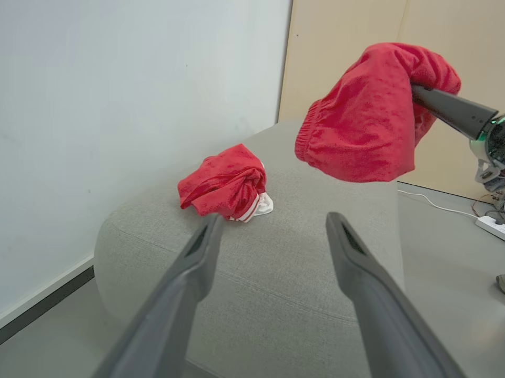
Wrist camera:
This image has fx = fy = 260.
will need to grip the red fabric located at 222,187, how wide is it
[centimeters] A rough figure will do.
Around 13cm, I'd say.
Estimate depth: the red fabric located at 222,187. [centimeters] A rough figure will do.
About 42cm from the camera.
